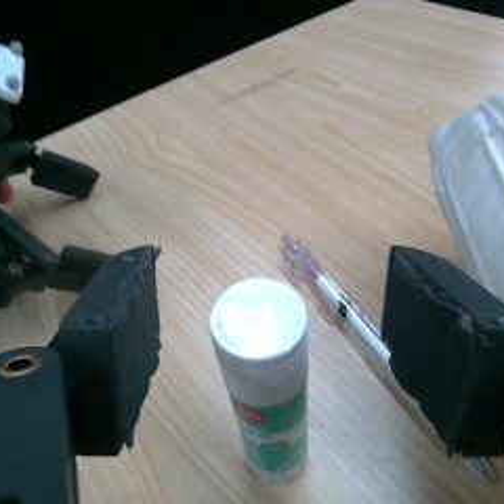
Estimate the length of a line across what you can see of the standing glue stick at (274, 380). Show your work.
Actual span ≈ 2.4 cm
Edges: (223, 380), (307, 380)
Span in pixels = 307 - 223 = 84 px
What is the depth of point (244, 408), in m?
0.132
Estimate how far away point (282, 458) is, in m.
0.158
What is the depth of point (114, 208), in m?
0.311
